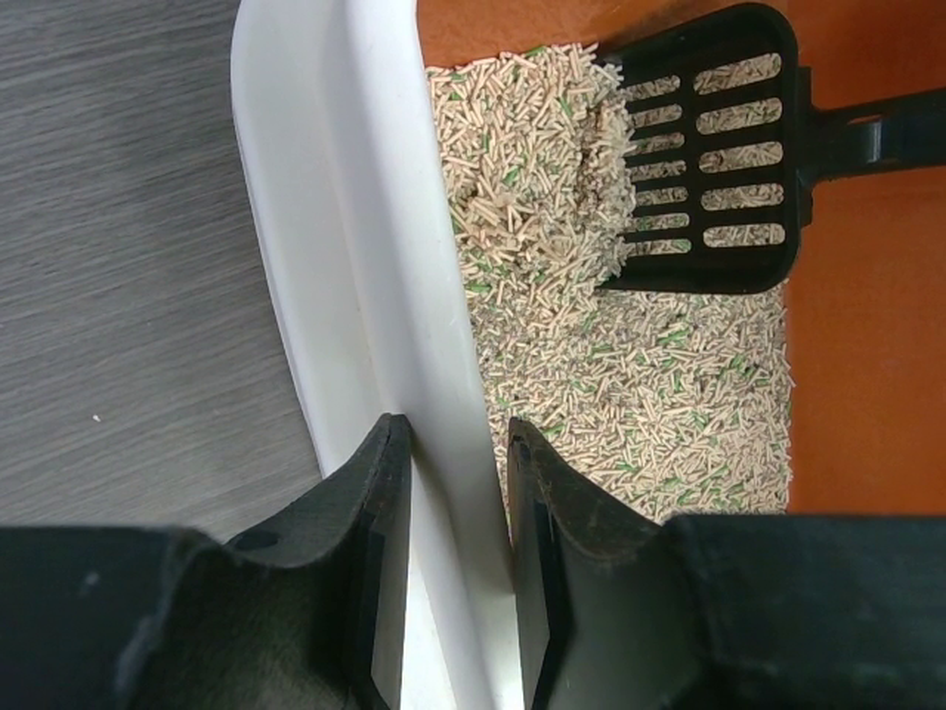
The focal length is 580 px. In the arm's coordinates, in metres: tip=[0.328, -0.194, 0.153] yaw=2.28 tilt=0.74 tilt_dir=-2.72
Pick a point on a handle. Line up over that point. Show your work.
Handle: pixel (892, 133)
Going straight down, the gripper lands at: (461, 429)
Gap right in the image ≈ 0.141 m
Gap up in the image ≈ 0.082 m
Image right, in the arm's axes = (cos(yaw), sin(yaw)) = (cos(2.28), sin(2.28)) = (-0.651, 0.759)
Image up, in the arm's axes = (-sin(yaw), cos(yaw)) = (-0.759, -0.651)
Move = gap right × image right + gap up × image up = 0.141 × (-0.651, 0.759) + 0.082 × (-0.759, -0.651) = (-0.154, 0.054) m
Goal = tip + move = (0.328, -0.194) + (-0.154, 0.054) = (0.174, -0.140) m
Length of the move = √((-0.154)² + 0.054²) = 0.163 m
Lined up before moving (within 0.02 m)? 0.163 ≥ 0.02, so no
